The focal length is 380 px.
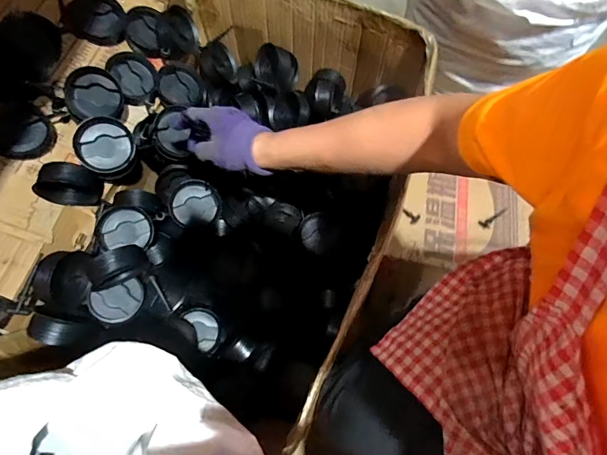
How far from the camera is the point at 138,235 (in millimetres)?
558

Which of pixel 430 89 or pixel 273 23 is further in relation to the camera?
pixel 273 23

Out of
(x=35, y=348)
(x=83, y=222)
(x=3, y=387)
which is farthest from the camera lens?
(x=83, y=222)

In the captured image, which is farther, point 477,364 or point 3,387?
point 477,364

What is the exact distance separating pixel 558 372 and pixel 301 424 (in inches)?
9.75

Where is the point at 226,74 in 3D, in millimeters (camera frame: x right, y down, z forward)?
(-149, -294, 723)

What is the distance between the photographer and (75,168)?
489 millimetres

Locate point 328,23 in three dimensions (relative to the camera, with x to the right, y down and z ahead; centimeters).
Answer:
(4.2, -35.0, 64.2)

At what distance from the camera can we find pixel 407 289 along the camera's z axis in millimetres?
782

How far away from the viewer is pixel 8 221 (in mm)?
507

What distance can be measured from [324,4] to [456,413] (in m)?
0.60

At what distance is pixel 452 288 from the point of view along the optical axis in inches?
19.57

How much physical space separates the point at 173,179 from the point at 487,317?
492 mm

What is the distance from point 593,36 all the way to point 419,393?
582 millimetres

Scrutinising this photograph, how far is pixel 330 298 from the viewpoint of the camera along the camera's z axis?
0.62 m

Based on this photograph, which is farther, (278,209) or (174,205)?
(278,209)

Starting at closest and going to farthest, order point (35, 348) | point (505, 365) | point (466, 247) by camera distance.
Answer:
point (505, 365)
point (35, 348)
point (466, 247)

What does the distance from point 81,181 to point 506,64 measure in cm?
66.1

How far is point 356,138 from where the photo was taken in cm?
39.0

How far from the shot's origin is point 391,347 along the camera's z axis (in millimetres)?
466

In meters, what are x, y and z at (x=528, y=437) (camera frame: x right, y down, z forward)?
(0.213, 0.199, 0.378)

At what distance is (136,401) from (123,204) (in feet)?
0.97

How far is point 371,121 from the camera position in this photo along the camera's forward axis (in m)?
0.38
